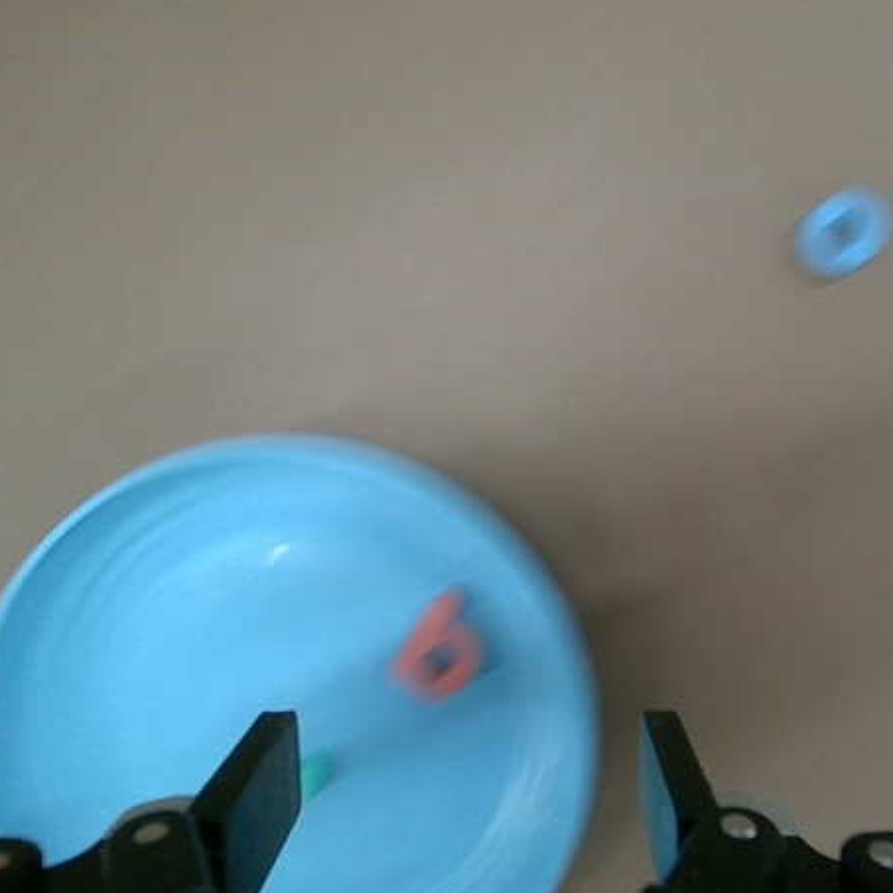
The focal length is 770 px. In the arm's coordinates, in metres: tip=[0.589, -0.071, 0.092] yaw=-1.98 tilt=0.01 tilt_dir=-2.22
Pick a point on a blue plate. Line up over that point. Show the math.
Blue plate: at (137, 602)
Where the gripper would land: (482, 614)
Offset right in the picture: about -0.117 m
Offset up in the picture: about 0.005 m
Picture right, in the arm's axes = (cos(yaw), sin(yaw)) = (cos(-1.98), sin(-1.98)) = (-0.398, -0.917)
Picture up, in the arm's axes = (-sin(yaw), cos(yaw)) = (0.917, -0.398)
Move = offset right * picture right + offset up * picture up = -0.117 * (-0.398, -0.917) + 0.005 * (0.917, -0.398) = (0.051, 0.105) m
Target = tip + move = (0.589, -0.071) + (0.051, 0.105) = (0.640, 0.034) m
Length of the move = sqrt(0.051^2 + 0.105^2) = 0.117 m
Lined up to begin with (within 0.02 m)? 0.117 >= 0.02, so no
